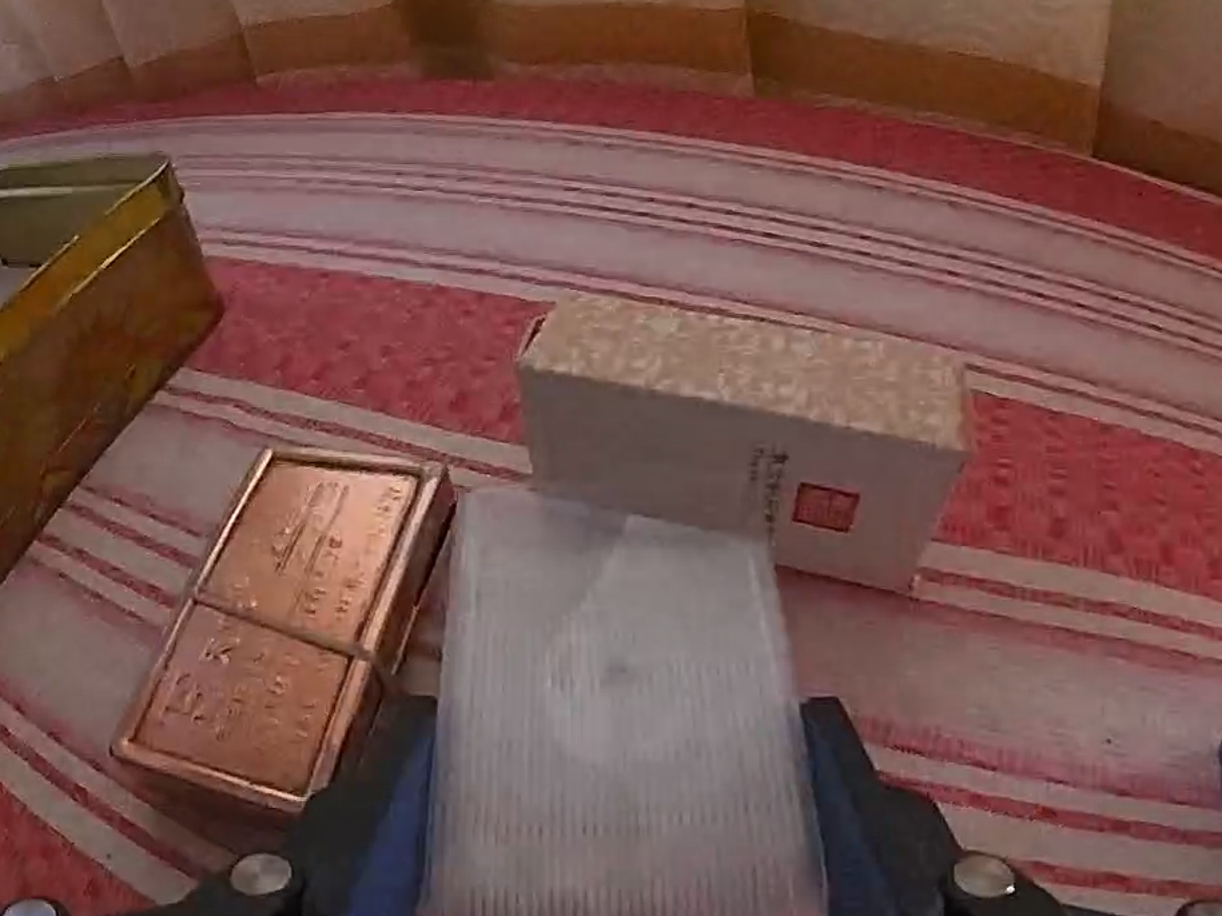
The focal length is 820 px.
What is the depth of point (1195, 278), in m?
0.23
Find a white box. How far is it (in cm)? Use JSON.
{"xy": [832, 443], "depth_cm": 12.9}
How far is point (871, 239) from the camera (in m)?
0.24
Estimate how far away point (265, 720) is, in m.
0.12
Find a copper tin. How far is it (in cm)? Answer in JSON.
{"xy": [290, 630], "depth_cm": 13.2}
